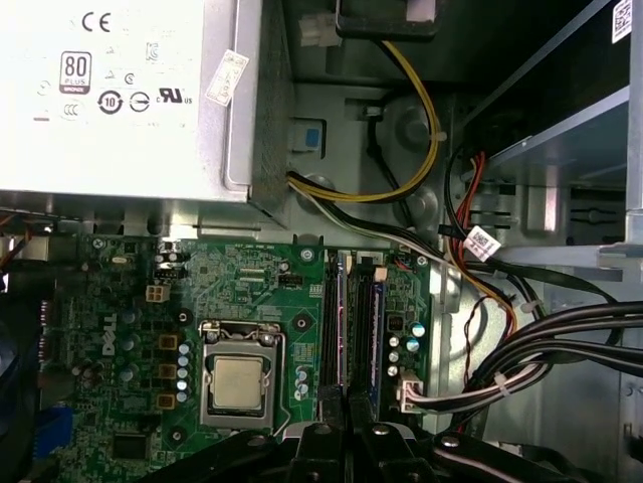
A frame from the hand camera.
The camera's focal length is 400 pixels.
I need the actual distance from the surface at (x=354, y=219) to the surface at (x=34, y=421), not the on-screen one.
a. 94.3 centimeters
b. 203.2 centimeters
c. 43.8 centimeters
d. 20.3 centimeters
d
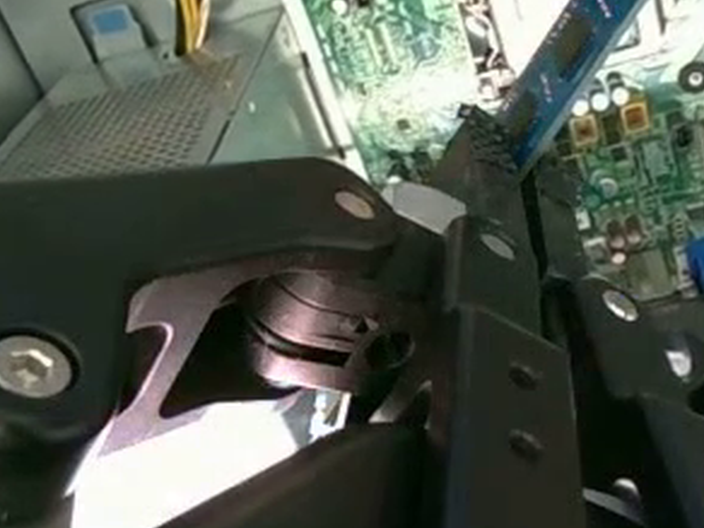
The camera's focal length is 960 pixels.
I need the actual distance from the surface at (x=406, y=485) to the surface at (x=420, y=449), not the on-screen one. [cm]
0.5 centimeters
